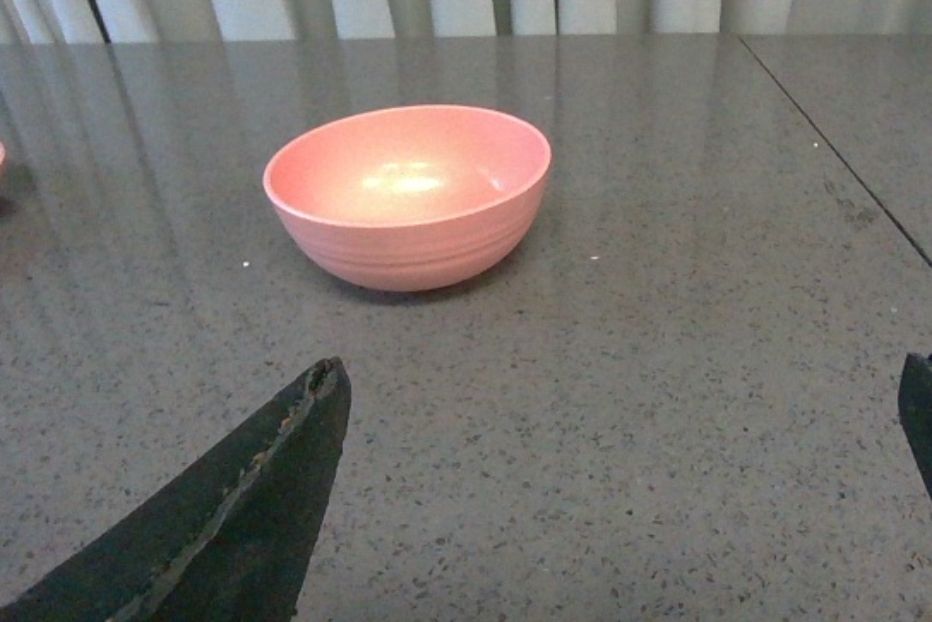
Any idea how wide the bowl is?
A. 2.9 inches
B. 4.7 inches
B
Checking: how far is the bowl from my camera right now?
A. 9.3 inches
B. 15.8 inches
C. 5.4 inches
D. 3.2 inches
B
